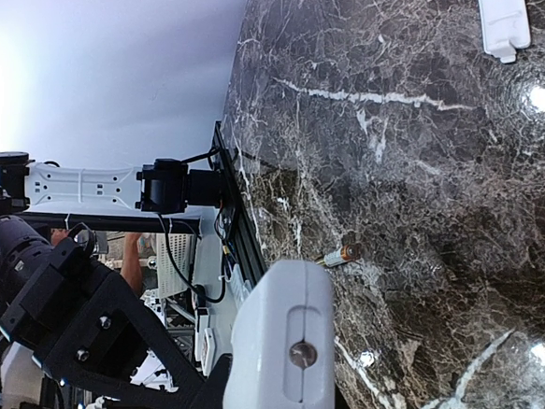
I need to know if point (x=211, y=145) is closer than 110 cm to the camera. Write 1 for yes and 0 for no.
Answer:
1
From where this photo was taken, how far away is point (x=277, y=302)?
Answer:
approx. 6.1 cm
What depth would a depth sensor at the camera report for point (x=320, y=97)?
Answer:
approx. 25.6 cm
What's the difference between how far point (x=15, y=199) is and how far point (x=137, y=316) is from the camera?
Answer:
approx. 24.4 cm
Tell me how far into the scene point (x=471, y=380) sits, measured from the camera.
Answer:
approx. 10.9 cm
